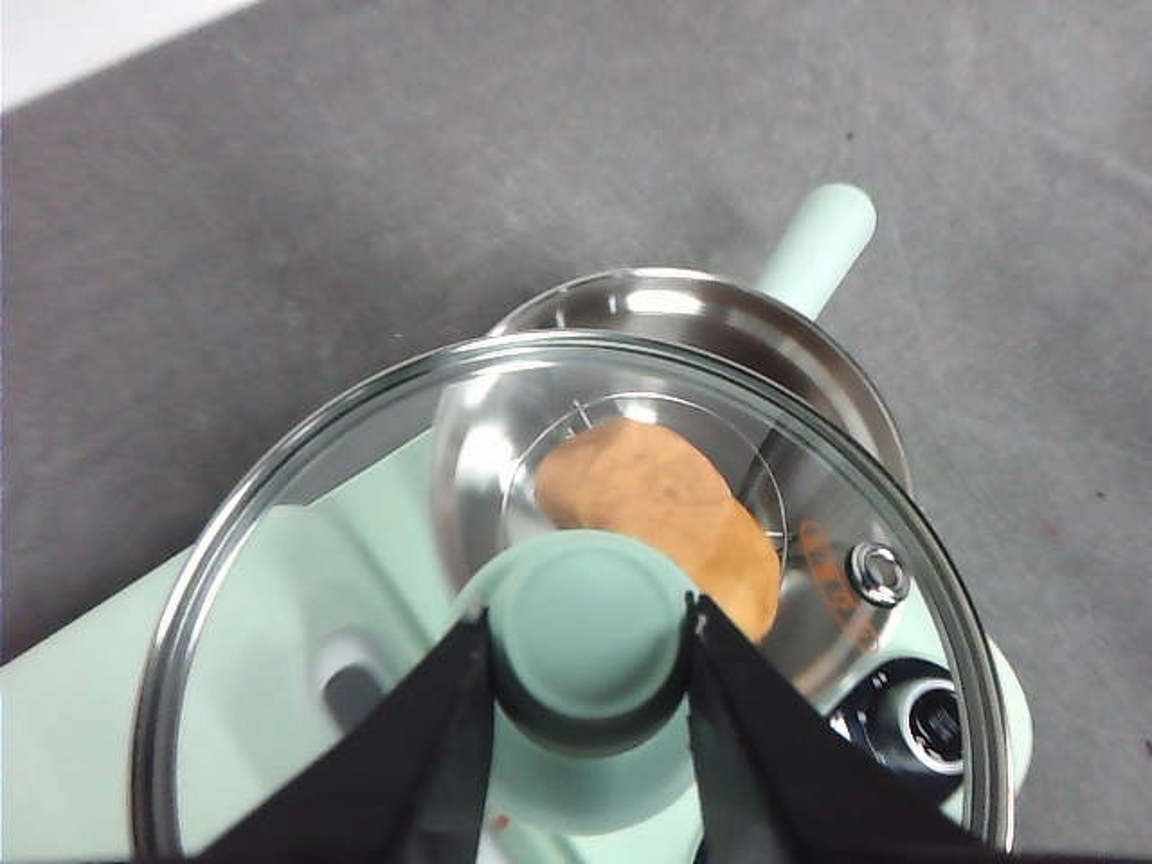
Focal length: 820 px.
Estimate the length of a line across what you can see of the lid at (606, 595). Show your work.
True size ≈ 14.7 cm
Edges: (171, 595), (963, 595)
Size in the image = 963 - 171 = 792 px
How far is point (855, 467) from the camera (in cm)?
16.5
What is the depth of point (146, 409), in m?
0.40
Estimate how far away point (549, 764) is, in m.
0.12
